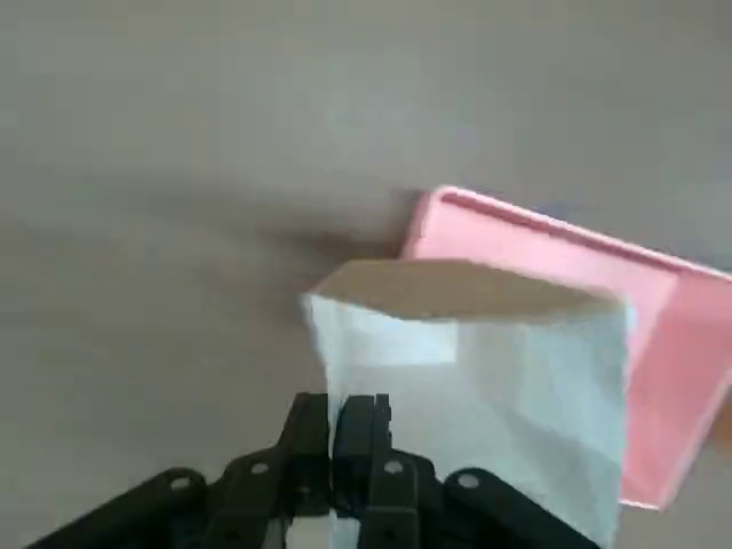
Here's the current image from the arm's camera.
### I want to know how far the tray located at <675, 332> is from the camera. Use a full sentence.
The tray located at <675, 332> sits 465 mm from the camera.

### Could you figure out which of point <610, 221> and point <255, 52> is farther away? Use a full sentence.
Between point <610, 221> and point <255, 52>, the object deeper in the scene is point <610, 221>.

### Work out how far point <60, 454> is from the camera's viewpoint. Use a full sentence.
From the lens, point <60, 454> is about 499 mm away.

